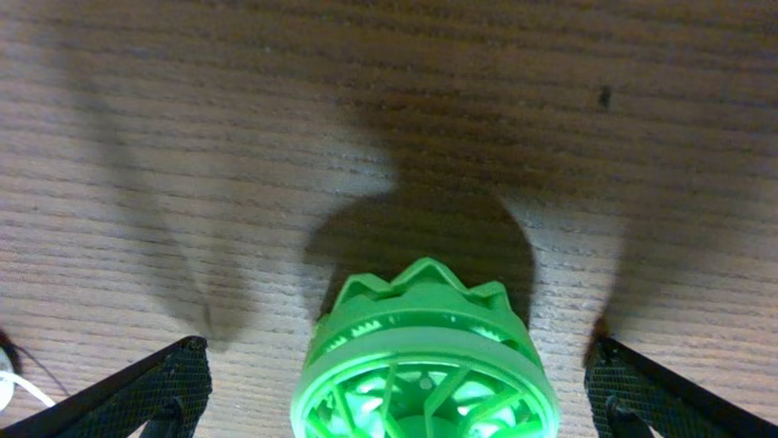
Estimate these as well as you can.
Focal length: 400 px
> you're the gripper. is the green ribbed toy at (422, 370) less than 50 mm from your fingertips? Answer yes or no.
Yes
